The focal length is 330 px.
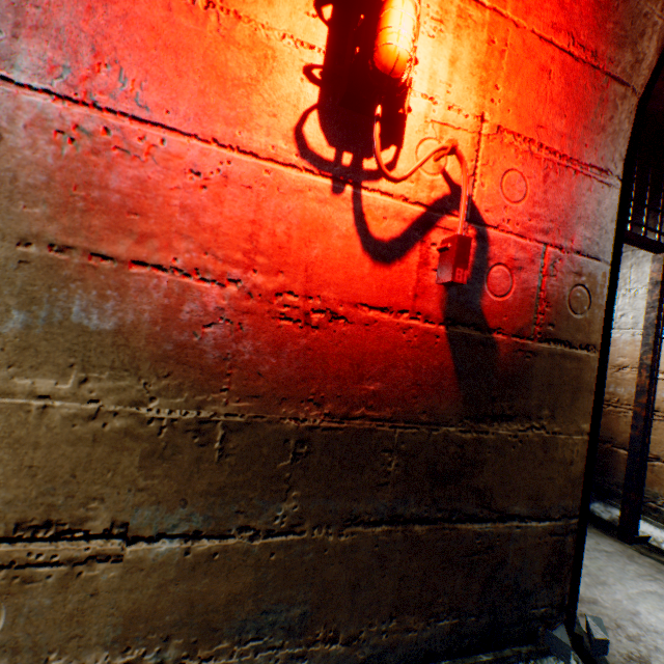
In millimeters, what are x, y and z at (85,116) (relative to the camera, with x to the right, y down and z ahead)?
(-556, -485, 749)

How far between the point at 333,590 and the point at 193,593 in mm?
383

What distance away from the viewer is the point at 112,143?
0.77 meters

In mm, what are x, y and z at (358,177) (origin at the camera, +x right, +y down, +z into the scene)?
(76, -442, 953)

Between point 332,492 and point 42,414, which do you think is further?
point 332,492

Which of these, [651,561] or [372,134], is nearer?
[372,134]

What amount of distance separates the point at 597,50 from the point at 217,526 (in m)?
1.99

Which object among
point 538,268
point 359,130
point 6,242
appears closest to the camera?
point 6,242

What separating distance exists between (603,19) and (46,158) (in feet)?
5.90

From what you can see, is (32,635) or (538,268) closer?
(32,635)

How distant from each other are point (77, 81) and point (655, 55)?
6.41 ft

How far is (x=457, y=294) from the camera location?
1065 millimetres

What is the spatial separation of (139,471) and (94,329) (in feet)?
1.16

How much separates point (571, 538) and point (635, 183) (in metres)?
2.45

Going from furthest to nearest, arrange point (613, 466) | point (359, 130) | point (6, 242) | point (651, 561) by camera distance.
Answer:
point (613, 466), point (651, 561), point (359, 130), point (6, 242)

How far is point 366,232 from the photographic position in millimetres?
964

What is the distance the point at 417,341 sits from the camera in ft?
3.36

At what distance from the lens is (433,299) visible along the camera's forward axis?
3.41ft

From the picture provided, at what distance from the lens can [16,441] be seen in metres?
0.72

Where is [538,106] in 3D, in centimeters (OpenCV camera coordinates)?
(72, -78, 115)

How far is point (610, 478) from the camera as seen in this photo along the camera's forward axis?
277cm

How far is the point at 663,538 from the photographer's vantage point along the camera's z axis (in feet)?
7.75

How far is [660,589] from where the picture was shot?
1914 mm
